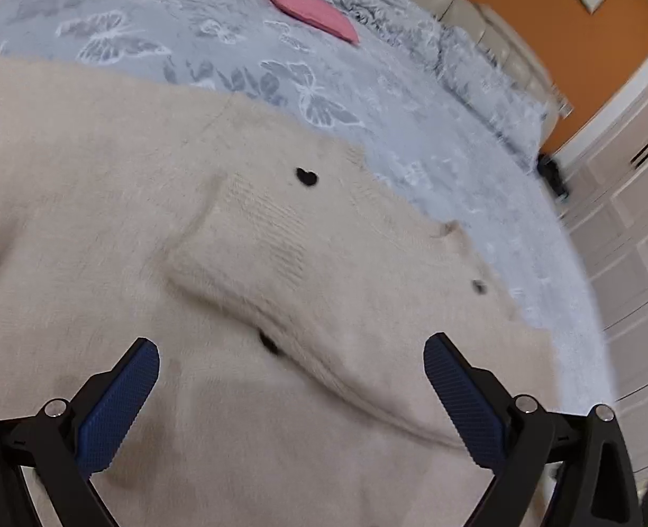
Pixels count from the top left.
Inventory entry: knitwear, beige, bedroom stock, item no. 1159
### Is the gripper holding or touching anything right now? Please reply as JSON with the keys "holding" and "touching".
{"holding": null, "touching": null}

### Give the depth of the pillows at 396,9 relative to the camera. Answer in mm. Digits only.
963

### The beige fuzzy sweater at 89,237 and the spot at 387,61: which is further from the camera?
spot at 387,61

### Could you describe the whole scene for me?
A bedroom is seen from above a bed, with a fuzzy beige garment decorated with small dark hearts lying on it. The bed has pale blue-grey bedding with a leaf and butterfly pattern, matching pillows and a cream headboard. An orange wall and a pale panelled door or cabinet front are in the background, and two gripper fingers reach in from the bottom.

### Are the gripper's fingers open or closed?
Open, fingers wide apart

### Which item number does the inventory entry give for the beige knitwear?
Item no. 1159

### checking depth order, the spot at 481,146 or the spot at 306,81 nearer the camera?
spot at 306,81

